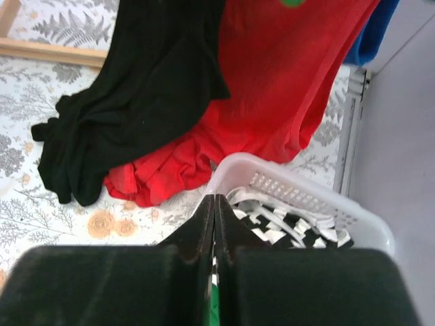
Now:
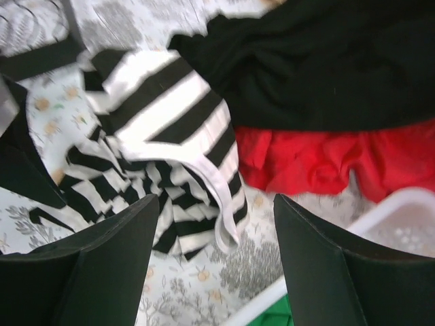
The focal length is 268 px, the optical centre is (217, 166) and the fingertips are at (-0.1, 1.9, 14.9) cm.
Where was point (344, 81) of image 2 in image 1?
[145, 114]
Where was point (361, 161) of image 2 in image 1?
[202, 152]
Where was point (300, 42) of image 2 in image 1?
[121, 95]
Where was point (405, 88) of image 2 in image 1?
[177, 103]
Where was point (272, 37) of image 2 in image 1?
[101, 100]
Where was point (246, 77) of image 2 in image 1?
[95, 135]
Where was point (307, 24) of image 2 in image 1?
[121, 81]
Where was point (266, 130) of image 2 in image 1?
[127, 164]
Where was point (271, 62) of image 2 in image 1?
[106, 118]
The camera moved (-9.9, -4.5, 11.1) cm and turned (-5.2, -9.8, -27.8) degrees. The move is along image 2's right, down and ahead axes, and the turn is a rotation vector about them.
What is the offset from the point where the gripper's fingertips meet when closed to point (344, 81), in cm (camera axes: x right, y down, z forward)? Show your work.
Match in image 1: (145, 114)
Lens distortion: small
With the camera's turn undone = (145, 114) rotated by (5.2, 9.8, 27.8) degrees = (228, 73)
Shift in x = 228 - 344 = -116 px
Pixels from centre = 228 - 217 = 11 px
Depth = (focal length × move right - pixels from centre × move ahead) / shift = (268 × (-9.9) - 11 × 11.1) / (-116) = (-2653.2 - 122.1) / (-116) = -2775.3 / (-116) = 23.9 cm
Right of the camera ≈ 11.5 cm
Down from the camera ≈ -7.6 cm
Offset = (right, down, depth) - fingertips = (11.5, -7.6, 23.9) - (-0.1, 1.9, 14.9) = (11.6, -9.5, 9.0) cm
Between the fingers? no
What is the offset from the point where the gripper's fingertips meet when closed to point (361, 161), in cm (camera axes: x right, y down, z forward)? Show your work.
Match in image 1: (202, 152)
Lens distortion: small
With the camera's turn undone = (202, 152) rotated by (5.2, 9.8, 27.8) degrees = (261, 134)
Shift in x = 261 - 361 = -100 px
Pixels from centre = 261 - 217 = 44 px
Depth = (focal length × move right - pixels from centre × move ahead) / shift = (268 × (-9.9) - 44 × 11.1) / (-100) = (-2653.2 - 488.4) / (-100) = -3141.6 / (-100) = 31.4 cm
Right of the camera = (x - centre x) × depth / focal length = (361 - 217) × 31.4 / 268 = 16.9 cm
Down from the camera = (y - centre y) × depth / focal length = (161 - 166) × 31.4 / 268 = -0.6 cm
Offset = (right, down, depth) - fingertips = (16.9, -0.6, 31.4) - (-0.1, 1.9, 14.9) = (17.0, -2.5, 16.5) cm
Between the fingers? no
